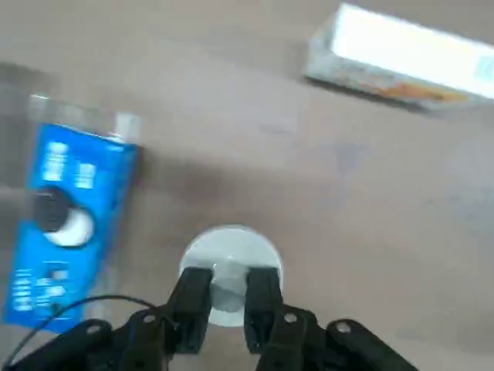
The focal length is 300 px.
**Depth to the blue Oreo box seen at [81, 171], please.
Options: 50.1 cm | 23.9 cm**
23.9 cm

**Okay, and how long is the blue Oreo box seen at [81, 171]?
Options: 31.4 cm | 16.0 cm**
16.0 cm

